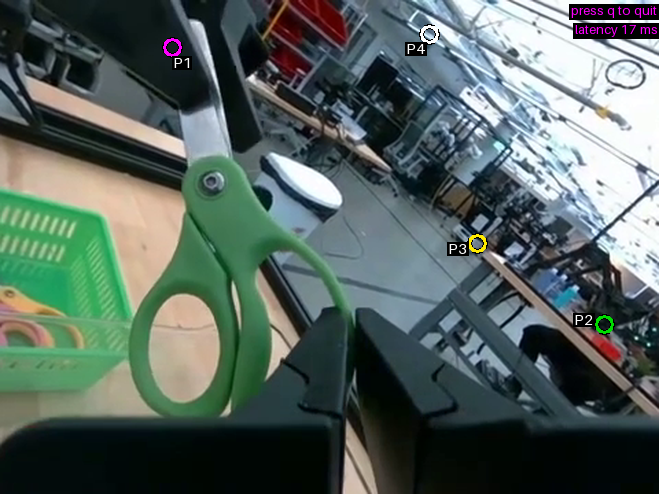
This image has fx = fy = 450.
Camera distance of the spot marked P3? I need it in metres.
5.12

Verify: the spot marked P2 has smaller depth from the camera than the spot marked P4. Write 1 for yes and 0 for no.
1

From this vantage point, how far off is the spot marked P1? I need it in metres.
0.12

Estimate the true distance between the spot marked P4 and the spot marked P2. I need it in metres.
4.04

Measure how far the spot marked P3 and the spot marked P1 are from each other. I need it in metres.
5.28

